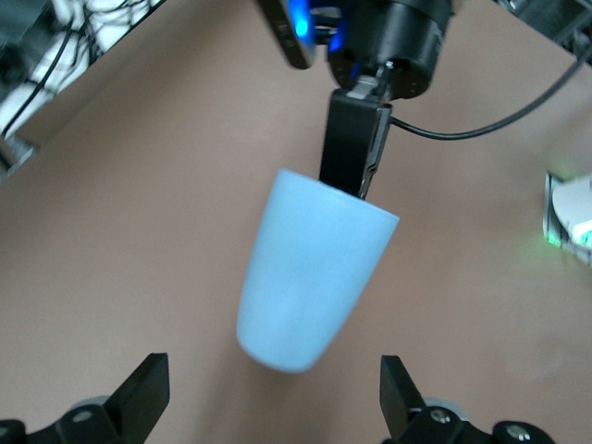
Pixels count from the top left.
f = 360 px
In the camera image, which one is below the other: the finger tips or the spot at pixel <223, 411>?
The spot at pixel <223, 411>.
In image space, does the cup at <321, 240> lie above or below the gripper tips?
Above.
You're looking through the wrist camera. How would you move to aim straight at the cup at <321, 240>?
23 mm to the right / 50 mm up.
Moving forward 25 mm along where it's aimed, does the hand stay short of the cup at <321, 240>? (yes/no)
Yes.
